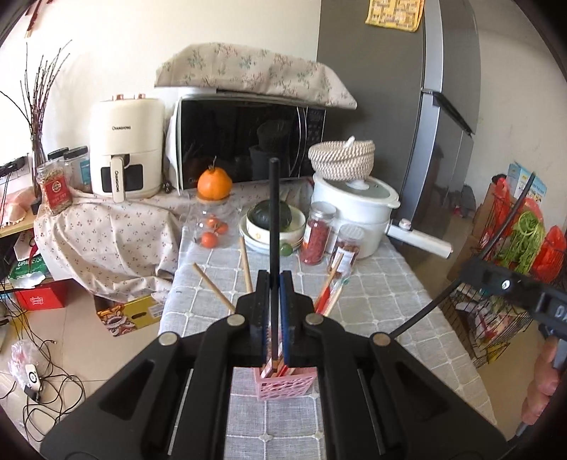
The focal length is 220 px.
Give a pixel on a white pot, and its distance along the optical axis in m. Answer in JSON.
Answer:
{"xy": [354, 209], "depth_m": 0.460}

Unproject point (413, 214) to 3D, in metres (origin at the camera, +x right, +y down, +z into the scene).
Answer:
(0.450, -0.026, 0.600)

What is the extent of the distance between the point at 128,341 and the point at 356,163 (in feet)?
2.805

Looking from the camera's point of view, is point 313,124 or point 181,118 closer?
point 181,118

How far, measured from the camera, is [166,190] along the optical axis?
590 millimetres

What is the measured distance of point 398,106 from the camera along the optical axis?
21.71 inches

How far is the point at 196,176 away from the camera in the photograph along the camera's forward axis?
53.2 centimetres

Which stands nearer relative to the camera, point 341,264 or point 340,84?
point 341,264

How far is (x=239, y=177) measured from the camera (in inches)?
23.85

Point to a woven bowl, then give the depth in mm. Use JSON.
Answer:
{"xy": [342, 159], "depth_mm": 462}

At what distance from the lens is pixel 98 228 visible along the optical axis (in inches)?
17.51

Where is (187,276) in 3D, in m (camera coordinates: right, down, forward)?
(-0.186, 0.116, 0.433)

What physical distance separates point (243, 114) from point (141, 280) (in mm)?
557

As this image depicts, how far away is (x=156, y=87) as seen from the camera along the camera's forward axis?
33.2 cm

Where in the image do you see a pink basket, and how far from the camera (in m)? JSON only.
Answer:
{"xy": [283, 383], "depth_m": 0.202}

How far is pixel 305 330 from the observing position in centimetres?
7.3

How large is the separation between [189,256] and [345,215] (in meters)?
0.377

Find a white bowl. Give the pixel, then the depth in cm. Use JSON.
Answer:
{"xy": [258, 233], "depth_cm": 50.2}

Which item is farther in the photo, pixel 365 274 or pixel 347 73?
pixel 347 73

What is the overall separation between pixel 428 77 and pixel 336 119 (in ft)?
1.422

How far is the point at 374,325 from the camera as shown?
362 millimetres

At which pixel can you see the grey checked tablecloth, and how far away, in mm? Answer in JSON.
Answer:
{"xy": [372, 304], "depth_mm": 411}

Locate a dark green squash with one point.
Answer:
(264,214)
